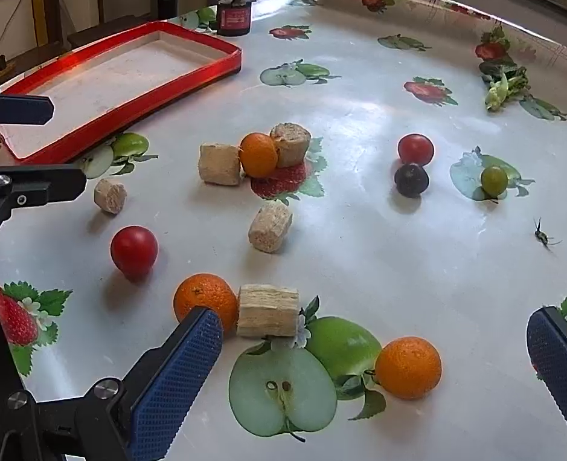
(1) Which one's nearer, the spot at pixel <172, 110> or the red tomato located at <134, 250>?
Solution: The red tomato located at <134, 250>.
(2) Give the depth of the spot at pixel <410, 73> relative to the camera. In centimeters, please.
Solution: About 47.1 centimeters.
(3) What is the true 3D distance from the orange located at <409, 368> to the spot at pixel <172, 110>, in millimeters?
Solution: About 335 millimeters.
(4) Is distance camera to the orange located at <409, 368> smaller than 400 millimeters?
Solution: Yes.
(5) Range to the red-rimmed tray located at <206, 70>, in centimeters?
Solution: About 38.9 centimeters.
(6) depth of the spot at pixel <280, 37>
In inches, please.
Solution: About 21.3 inches.
